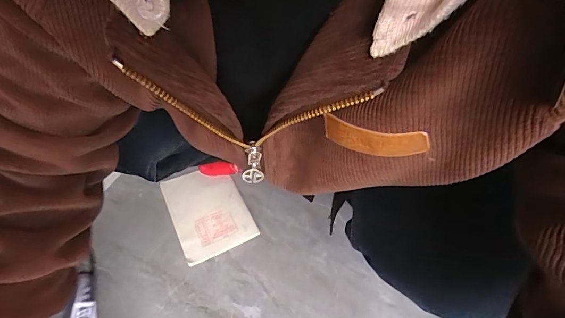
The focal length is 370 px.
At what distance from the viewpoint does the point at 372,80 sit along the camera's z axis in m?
0.167

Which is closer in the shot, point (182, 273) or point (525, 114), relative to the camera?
point (525, 114)

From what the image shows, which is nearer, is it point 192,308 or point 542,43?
point 542,43

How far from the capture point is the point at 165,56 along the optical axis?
0.556ft

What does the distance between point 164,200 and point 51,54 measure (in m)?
0.501

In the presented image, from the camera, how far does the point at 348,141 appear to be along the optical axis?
0.204 m

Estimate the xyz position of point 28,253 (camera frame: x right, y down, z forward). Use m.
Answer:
(-0.215, 0.080, 0.317)

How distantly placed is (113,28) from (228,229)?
0.529 meters

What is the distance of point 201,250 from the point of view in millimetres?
633

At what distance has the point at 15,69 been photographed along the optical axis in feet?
0.766

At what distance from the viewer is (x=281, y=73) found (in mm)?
211

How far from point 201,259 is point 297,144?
433 millimetres

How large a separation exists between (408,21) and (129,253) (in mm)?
613

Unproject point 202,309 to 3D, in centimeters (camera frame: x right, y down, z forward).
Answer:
(-12.1, 22.9, 57.1)

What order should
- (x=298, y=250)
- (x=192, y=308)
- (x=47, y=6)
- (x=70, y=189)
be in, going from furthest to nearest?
(x=298, y=250) → (x=192, y=308) → (x=70, y=189) → (x=47, y=6)

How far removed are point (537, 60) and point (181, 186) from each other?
65.8 cm

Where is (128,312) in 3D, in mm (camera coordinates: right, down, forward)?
(-231, 230, 563)

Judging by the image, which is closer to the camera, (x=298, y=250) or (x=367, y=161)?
(x=367, y=161)

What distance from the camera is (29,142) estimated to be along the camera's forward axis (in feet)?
0.905

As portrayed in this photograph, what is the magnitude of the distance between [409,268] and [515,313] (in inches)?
5.43

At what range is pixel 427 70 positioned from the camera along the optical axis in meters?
0.151

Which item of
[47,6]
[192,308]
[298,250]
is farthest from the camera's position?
[298,250]

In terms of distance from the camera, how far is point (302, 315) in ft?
1.871
